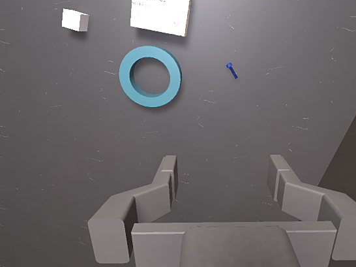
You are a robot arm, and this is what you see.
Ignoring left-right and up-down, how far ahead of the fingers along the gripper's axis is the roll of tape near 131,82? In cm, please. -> I'd say 28.7 cm.
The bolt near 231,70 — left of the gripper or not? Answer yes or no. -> No
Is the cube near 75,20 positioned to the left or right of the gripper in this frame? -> Looks like left.
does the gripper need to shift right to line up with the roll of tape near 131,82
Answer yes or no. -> No
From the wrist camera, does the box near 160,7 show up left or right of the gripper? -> Left, no doubt.
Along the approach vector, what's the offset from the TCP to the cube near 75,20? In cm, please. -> Around 28.3 cm to go.
